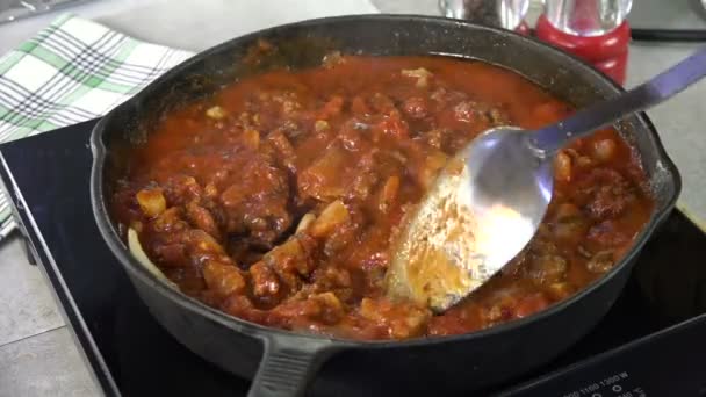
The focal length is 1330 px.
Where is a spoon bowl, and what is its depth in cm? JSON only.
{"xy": [472, 219], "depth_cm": 66.1}
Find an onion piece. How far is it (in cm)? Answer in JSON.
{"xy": [145, 259], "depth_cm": 65.6}
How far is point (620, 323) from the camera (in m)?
0.657
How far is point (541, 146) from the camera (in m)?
0.641
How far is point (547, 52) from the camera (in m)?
0.767
